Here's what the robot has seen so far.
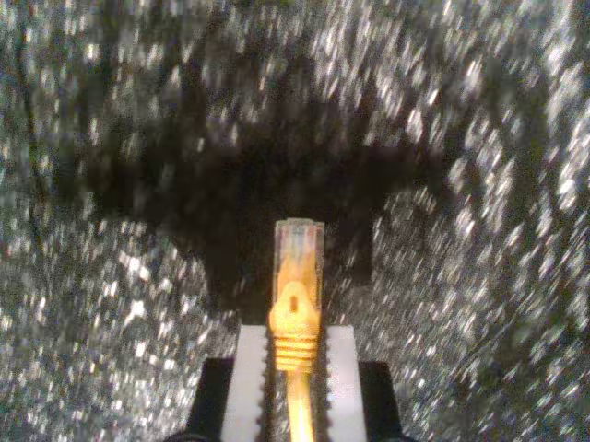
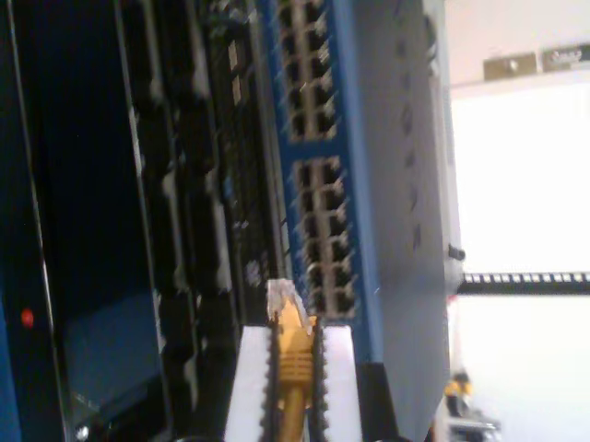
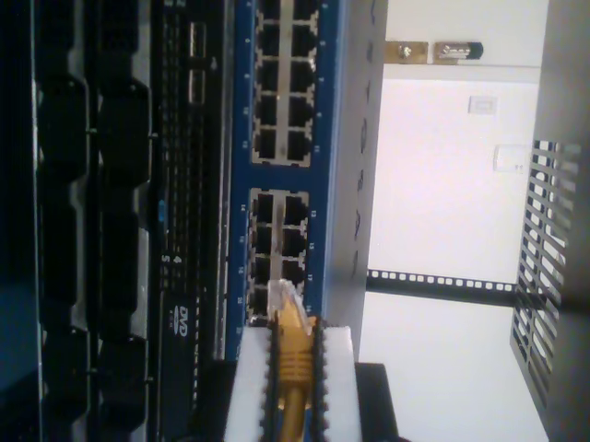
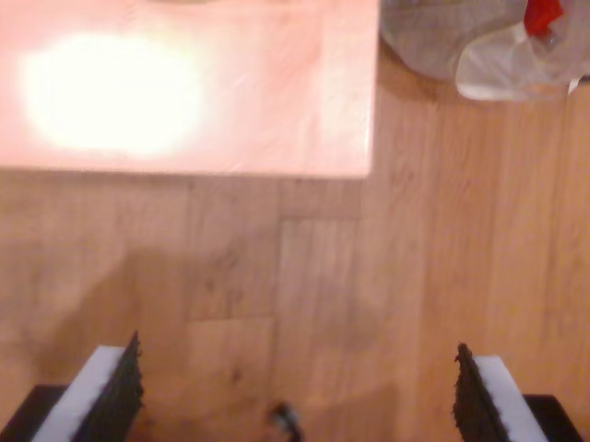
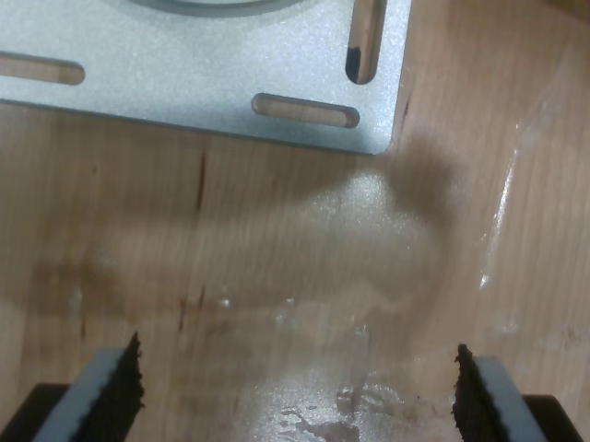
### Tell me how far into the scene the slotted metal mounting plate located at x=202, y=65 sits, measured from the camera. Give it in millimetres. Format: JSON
{"result_mm": 150}

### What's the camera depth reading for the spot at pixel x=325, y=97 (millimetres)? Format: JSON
{"result_mm": 156}

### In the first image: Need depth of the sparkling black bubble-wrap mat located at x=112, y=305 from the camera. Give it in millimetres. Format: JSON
{"result_mm": 143}

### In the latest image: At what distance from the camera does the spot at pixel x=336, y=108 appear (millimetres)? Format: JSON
{"result_mm": 159}

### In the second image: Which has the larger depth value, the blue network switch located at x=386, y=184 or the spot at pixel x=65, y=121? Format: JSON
{"result": "spot at pixel x=65, y=121"}

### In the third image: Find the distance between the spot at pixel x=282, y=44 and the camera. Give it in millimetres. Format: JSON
{"result_mm": 230}

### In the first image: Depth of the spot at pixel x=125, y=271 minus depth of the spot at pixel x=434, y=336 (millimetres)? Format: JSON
{"result_mm": -23}

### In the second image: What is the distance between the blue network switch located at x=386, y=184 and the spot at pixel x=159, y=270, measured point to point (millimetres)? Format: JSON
{"result_mm": 145}

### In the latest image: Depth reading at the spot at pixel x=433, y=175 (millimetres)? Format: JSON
{"result_mm": 169}

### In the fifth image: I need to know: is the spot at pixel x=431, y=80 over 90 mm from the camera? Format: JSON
{"result": true}

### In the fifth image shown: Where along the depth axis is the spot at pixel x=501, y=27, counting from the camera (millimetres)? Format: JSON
{"result_mm": 167}

